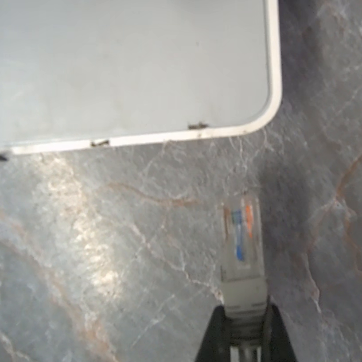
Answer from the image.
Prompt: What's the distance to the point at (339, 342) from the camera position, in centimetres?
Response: About 11.1 cm.

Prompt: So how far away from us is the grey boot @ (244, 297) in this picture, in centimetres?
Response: The depth is 8.5 cm.

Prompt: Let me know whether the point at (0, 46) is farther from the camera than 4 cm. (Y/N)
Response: Y.

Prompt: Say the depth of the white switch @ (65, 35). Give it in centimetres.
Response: Somewhere near 7.8 cm.

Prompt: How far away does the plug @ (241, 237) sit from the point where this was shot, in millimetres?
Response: 81 mm or so.

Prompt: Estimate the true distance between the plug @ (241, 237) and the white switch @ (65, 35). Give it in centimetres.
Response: Just about 6.5 cm.

